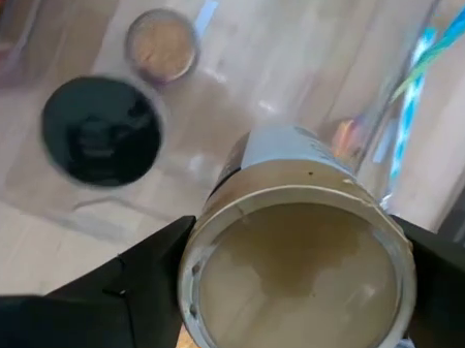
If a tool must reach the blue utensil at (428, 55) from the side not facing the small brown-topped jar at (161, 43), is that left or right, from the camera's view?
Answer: right
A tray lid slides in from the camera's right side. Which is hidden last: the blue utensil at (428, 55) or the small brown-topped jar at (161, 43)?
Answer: the small brown-topped jar
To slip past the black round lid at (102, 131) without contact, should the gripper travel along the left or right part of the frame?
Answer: right
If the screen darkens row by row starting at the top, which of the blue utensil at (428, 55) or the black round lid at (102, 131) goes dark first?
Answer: the blue utensil
